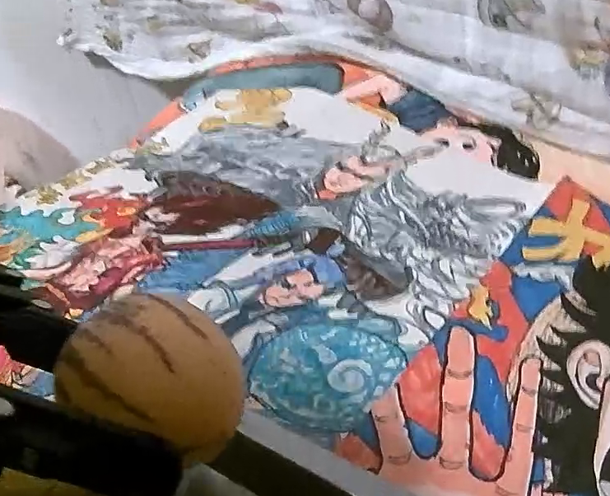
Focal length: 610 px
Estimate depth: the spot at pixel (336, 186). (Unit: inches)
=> 14.0 in.
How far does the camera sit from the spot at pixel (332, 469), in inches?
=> 7.4 in.
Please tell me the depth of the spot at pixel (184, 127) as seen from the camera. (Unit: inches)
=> 16.6 in.
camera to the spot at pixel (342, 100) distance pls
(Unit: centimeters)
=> 42.0 cm.
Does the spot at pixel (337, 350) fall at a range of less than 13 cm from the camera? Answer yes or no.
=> No.
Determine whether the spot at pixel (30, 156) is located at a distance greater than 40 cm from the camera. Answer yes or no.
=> Yes.
